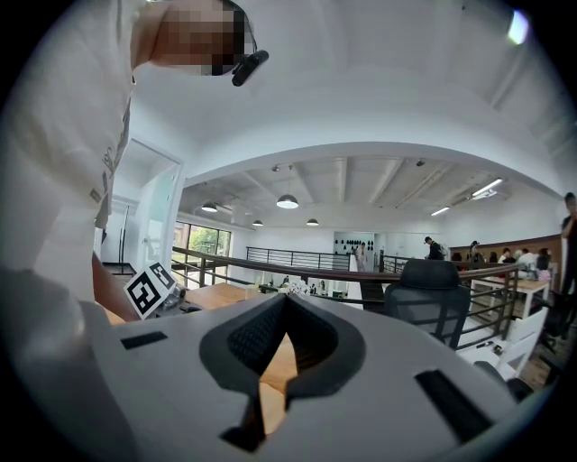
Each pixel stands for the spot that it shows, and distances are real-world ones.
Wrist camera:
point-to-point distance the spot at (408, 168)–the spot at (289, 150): 13 feet.
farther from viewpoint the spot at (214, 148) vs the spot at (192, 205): The spot at (192, 205).
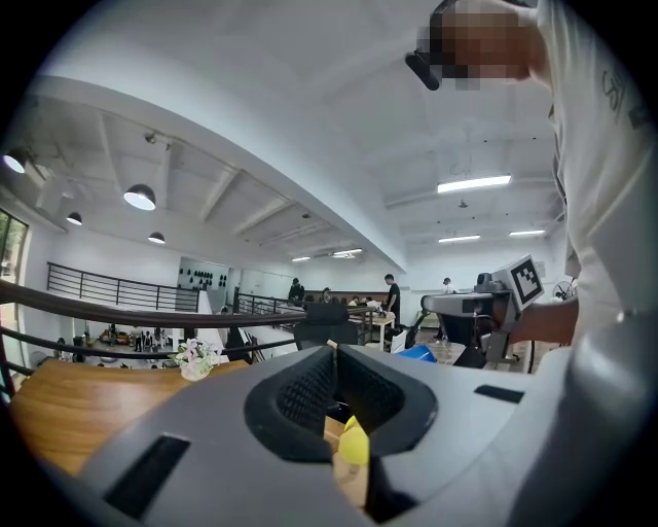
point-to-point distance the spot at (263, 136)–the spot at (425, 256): 20 feet.
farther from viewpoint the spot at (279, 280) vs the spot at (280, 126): The spot at (279, 280).
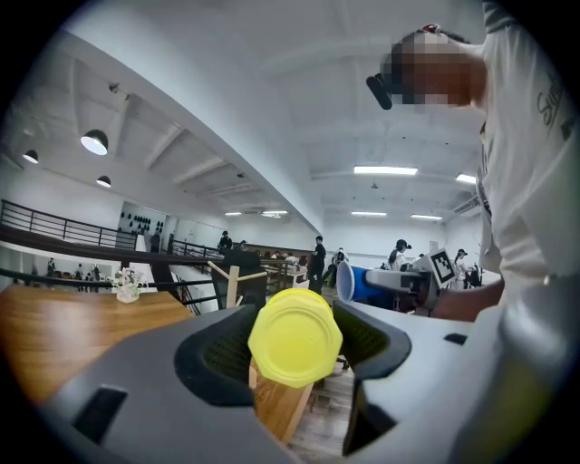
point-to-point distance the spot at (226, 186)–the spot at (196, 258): 15 feet.
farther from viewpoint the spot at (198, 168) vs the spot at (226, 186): The spot at (226, 186).
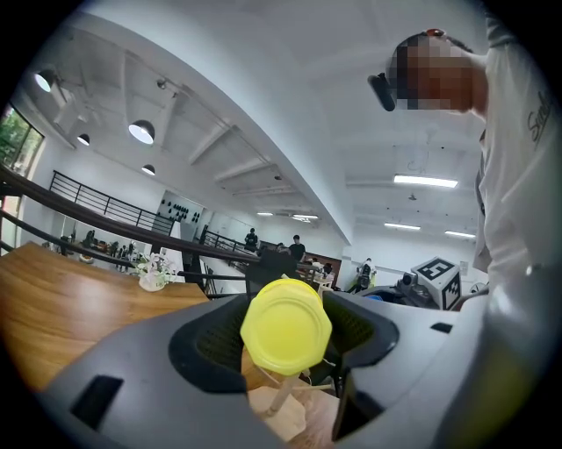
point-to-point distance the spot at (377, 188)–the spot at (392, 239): 9 feet.
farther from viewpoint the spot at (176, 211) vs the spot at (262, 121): The spot at (176, 211).
